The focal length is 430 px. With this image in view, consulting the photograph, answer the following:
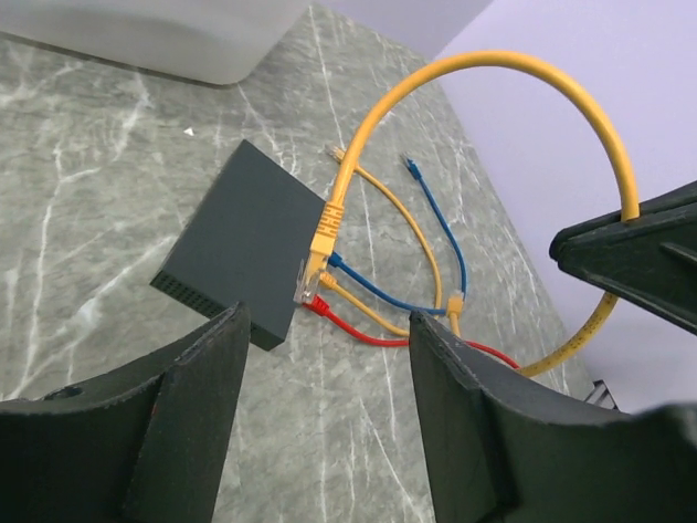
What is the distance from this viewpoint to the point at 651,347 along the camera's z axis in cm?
69.5

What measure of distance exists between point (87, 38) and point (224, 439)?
33.2cm

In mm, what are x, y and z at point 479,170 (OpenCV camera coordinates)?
(244, -168, 805)

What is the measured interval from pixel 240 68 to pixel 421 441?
0.39 m

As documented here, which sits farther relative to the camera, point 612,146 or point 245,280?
point 245,280

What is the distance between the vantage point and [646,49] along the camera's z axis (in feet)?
2.18

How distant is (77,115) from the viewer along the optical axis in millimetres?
313

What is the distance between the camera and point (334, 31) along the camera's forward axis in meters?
0.66

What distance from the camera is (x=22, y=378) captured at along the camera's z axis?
0.23m

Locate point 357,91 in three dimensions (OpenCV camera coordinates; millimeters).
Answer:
(13, -243, 620)

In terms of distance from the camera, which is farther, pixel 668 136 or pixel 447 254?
pixel 668 136

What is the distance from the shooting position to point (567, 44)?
736 mm

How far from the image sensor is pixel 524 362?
59.5cm

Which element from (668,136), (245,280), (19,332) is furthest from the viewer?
(668,136)

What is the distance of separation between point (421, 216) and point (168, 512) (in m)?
0.53

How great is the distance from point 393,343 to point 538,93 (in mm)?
592

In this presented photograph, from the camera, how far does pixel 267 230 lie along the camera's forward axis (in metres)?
0.35

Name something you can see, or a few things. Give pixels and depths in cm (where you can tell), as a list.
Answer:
- blue cable (412, 166)
- switch (242, 247): 32.8 cm
- yellow cable (337, 152)
